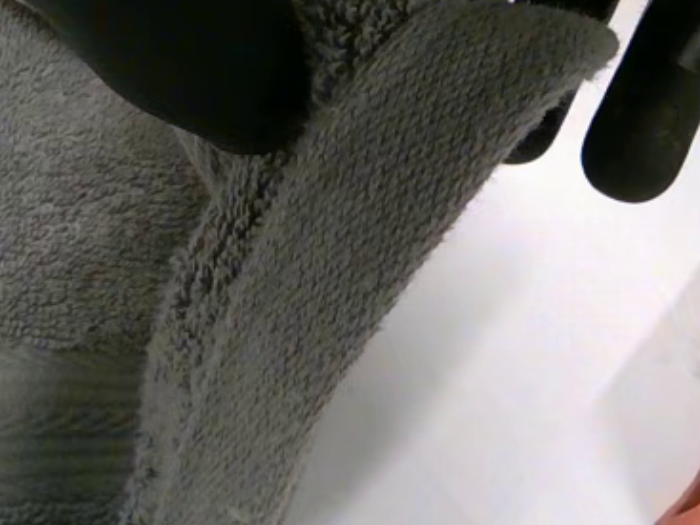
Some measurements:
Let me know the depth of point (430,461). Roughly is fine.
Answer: around 25 cm
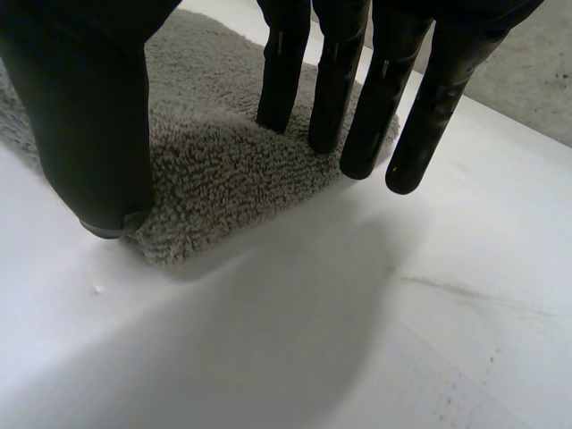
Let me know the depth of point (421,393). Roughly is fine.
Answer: around 11 cm
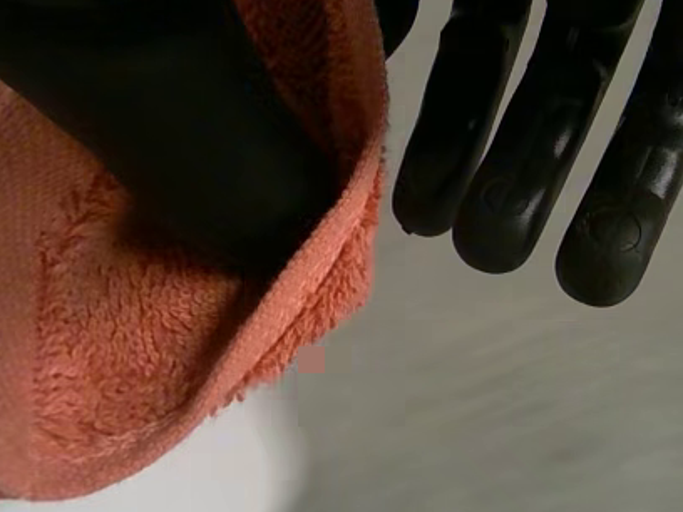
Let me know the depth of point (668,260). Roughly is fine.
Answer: around 54 cm
